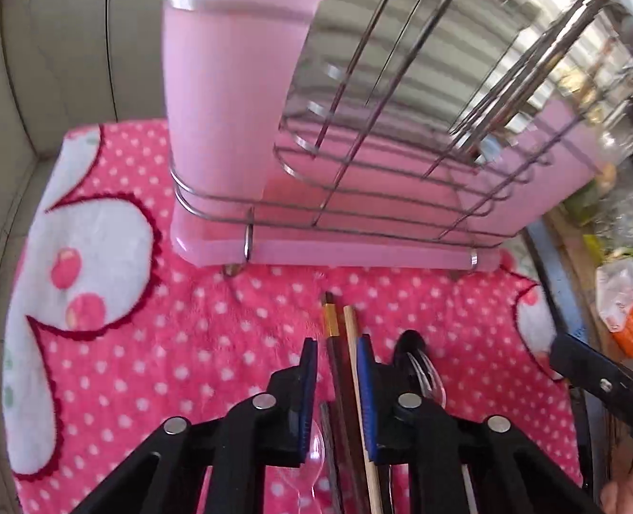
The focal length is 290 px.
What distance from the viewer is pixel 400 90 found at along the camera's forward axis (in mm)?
816

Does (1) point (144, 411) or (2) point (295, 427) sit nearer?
(2) point (295, 427)

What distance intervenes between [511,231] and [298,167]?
0.177m

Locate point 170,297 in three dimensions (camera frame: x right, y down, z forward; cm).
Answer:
(-9.4, 2.5, 17.2)

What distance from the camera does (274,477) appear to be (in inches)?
5.30

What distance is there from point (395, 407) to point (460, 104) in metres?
1.126

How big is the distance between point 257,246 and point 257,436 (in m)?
0.117

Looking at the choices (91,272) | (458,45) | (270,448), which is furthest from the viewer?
(458,45)

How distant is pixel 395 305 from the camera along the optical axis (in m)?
0.215

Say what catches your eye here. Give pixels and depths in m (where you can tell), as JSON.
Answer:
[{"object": "pale wooden chopstick", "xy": [353, 351]}, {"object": "pink dotted cloth", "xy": [193, 337], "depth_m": 0.164}, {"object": "clear plastic spoon", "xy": [314, 456]}]

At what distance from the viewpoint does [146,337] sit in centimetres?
15.6

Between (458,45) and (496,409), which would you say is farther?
(458,45)

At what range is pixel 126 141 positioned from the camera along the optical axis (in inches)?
8.41

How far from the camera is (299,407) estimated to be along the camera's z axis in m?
0.077

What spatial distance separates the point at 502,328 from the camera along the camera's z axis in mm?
231

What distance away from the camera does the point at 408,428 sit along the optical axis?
6.8 cm

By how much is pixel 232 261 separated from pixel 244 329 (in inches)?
1.72

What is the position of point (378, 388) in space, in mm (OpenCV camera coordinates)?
(19, 41, 84)
